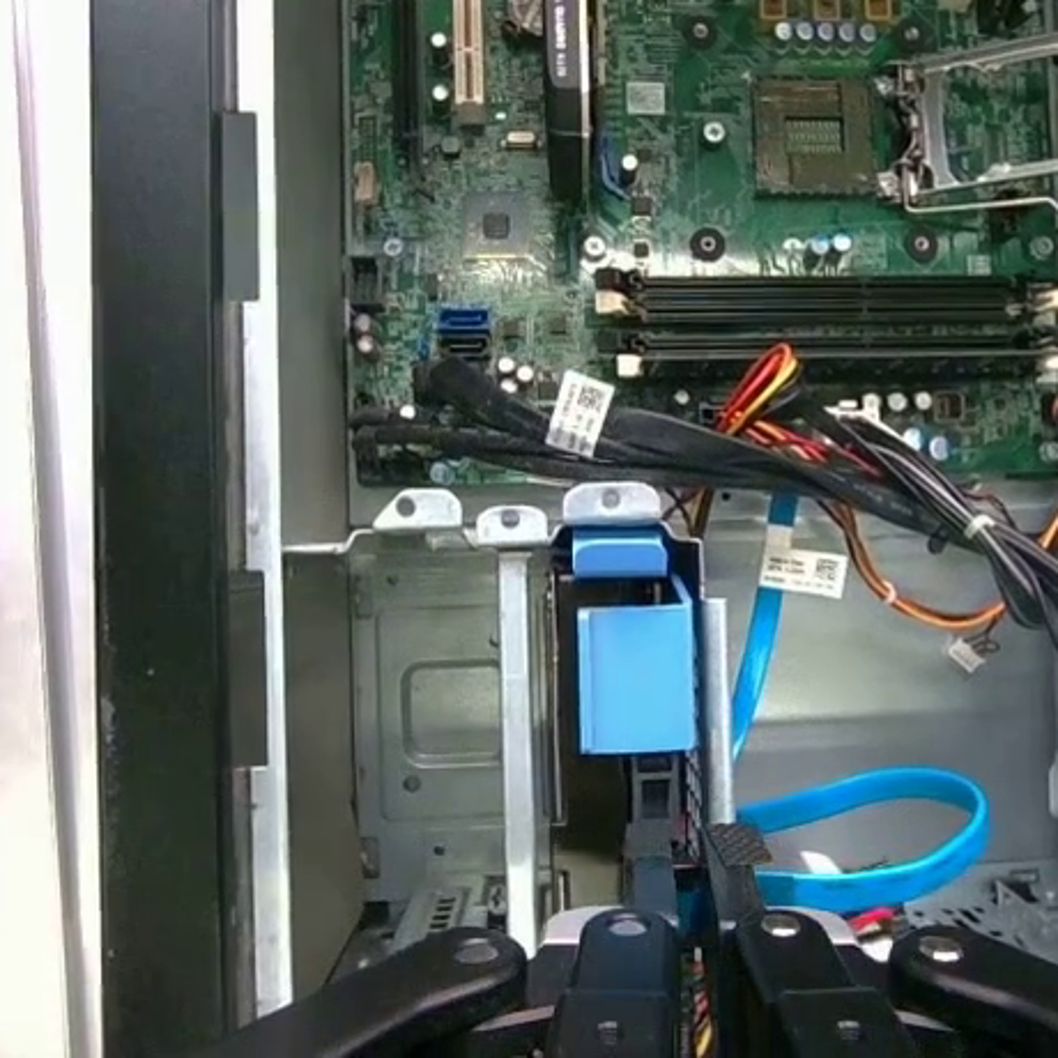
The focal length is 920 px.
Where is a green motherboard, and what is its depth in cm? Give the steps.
Pixel: (750, 132)
Edge pixels: (348, 215), (1052, 215)
Span in the image = 1052 - 348 = 704 px
Actual span ≈ 24.0 cm
Depth = focal length · actual span / span in the image = 920 · 24.0 / 704 = 31.4 cm
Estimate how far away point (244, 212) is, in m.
0.15
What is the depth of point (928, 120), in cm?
31.1
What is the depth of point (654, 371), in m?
0.29
